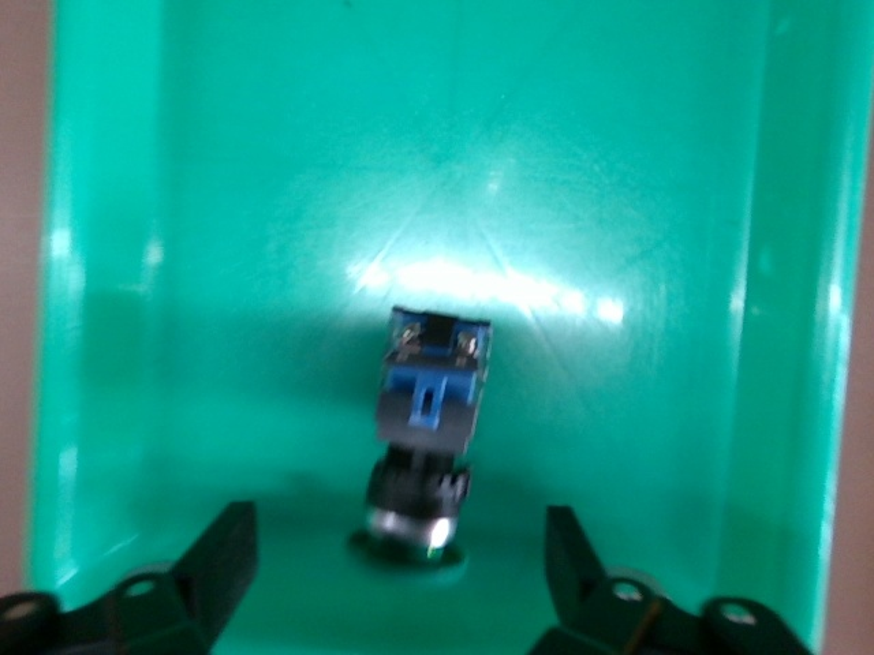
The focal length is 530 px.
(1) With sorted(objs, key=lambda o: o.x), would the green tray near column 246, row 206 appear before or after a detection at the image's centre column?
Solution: before
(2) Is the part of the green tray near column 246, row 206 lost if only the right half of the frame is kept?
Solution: yes
